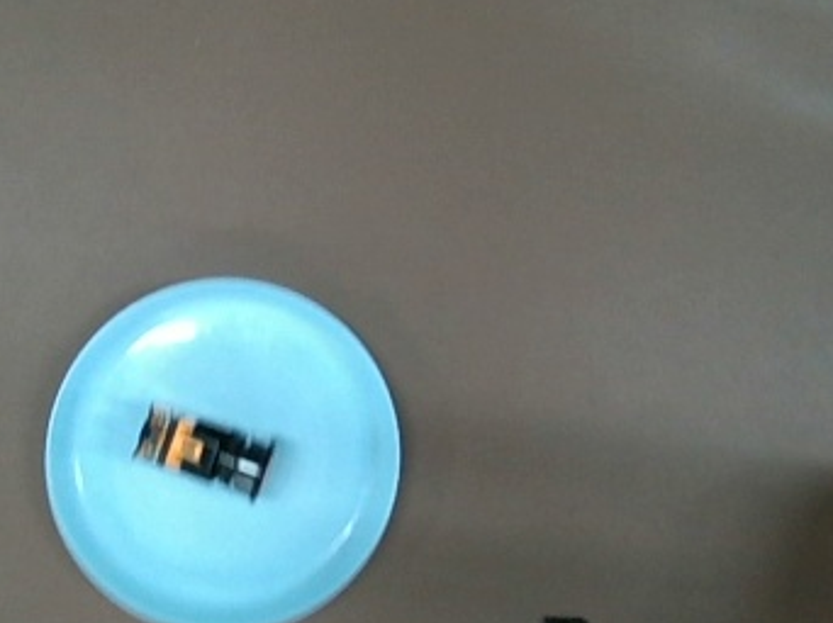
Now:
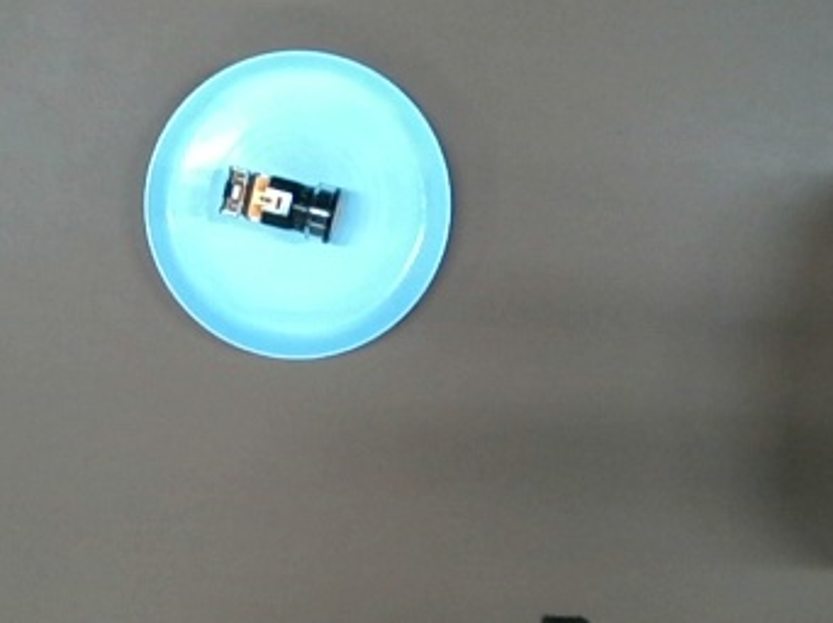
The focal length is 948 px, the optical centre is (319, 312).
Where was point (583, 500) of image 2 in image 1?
out of view
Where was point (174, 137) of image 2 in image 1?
[91, 362]
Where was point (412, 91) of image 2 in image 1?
[365, 335]
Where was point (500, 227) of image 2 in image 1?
[453, 495]
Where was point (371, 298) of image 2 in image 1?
[299, 565]
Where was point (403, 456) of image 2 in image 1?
out of view
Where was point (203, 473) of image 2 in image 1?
out of view
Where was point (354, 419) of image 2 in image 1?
out of view
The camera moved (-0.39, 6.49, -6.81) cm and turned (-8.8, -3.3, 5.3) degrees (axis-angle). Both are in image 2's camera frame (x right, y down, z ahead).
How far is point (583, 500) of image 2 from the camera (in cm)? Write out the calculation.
In image 1: out of view, so can't triangulate
Depth ≈ 61.2 cm
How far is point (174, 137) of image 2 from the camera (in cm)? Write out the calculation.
In image 1: (91, 362)
Lens distortion: small
With the camera's turn undone = (91, 362) rotated by (8.8, 3.3, -5.3) degrees = (146, 235)
Disparity in y = 235 − 137 = 98 px
Pixels from centre = 235 − 312 = -77 px
Depth = (focal length × move down − pixels from centre × move ahead) / disparity = (948 × 6.49 − (-77) × (-6.81)) / 98 = (6152.52 − 524.37) / 98 = 5628.15 / 98 = 57.4 cm
